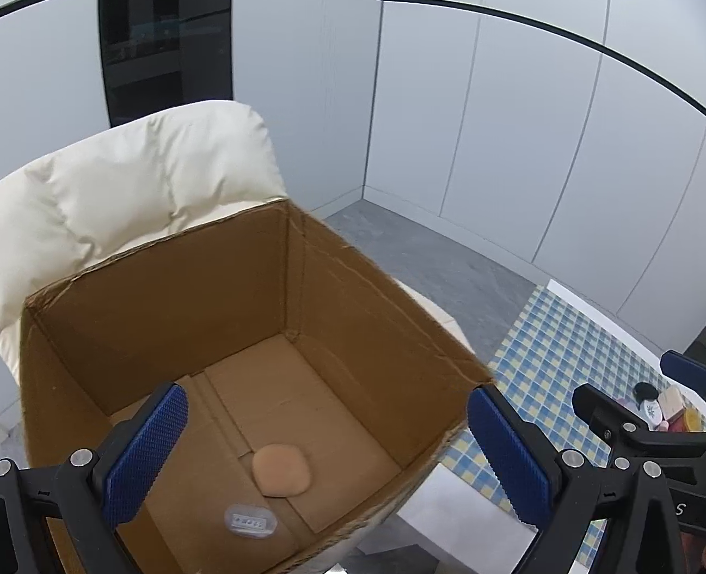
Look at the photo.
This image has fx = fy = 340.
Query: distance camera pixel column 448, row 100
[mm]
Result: about 1157 mm
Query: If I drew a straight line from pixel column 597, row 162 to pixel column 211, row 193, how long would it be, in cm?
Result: about 123.7 cm
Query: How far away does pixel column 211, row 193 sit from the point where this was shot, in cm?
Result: about 44.3 cm
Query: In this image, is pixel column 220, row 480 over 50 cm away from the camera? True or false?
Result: false
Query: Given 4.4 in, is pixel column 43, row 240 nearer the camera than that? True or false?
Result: false
